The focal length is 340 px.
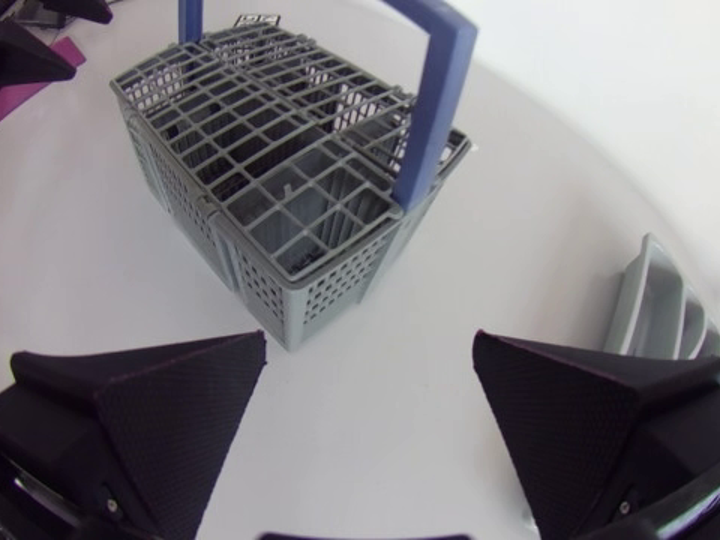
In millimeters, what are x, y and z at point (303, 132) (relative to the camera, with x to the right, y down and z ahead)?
(-30, -72, 169)

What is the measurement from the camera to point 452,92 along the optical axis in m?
0.11

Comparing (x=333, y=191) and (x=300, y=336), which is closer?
(x=333, y=191)

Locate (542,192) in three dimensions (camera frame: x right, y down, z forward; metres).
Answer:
(0.228, -0.095, 0.376)

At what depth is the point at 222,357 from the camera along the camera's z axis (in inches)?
2.90

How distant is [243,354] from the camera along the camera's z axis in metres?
0.09

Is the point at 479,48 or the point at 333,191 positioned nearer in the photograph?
the point at 333,191

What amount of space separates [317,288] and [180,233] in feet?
0.56

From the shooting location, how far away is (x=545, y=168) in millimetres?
406

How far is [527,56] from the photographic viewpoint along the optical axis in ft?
1.55

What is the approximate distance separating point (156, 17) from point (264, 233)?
0.69m

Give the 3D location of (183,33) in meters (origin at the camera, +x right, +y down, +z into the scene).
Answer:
(-0.136, -0.175, 0.186)

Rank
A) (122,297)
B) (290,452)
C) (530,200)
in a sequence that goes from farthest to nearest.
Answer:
1. (530,200)
2. (122,297)
3. (290,452)

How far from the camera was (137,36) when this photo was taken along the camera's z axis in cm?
40.5

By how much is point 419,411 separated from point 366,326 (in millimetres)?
75

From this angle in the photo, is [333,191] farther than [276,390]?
No

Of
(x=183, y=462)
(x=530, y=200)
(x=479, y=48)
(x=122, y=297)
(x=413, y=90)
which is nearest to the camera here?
(x=183, y=462)

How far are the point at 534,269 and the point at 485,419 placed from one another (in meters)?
0.16

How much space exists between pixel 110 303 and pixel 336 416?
0.635ft

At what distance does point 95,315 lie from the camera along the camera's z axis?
20.8 cm

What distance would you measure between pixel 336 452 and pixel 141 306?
0.18m

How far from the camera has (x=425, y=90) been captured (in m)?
0.11

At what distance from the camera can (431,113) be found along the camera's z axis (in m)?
0.12
